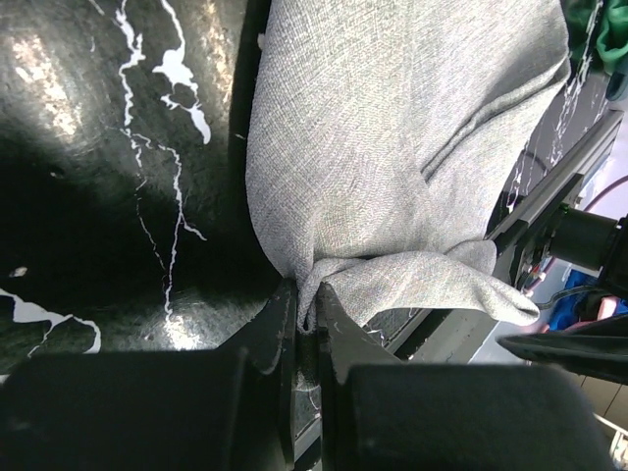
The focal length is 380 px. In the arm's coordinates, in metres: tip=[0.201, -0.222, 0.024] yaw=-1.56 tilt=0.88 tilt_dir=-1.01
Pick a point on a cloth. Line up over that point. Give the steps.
Cloth: pixel (397, 108)
Going straight down, the gripper lands at: (310, 288)
Offset right in the image ≈ 0.065 m
Offset up in the image ≈ 0.061 m
Image right, in the arm's axes = (cos(yaw), sin(yaw)) = (cos(-1.56), sin(-1.56)) = (0.011, -1.000)
Image up, in the arm's axes = (-sin(yaw), cos(yaw)) = (1.000, 0.011)
Move = offset right · image right + offset up · image up = 0.065 · (0.011, -1.000) + 0.061 · (1.000, 0.011) = (0.062, -0.064) m
Goal = tip + move = (0.201, -0.222) + (0.062, -0.064) = (0.263, -0.286) m
Length of the move = √(0.062² + (-0.064)²) = 0.089 m
Already lined up (within 0.02 m)? 0.089 ≥ 0.02, so no
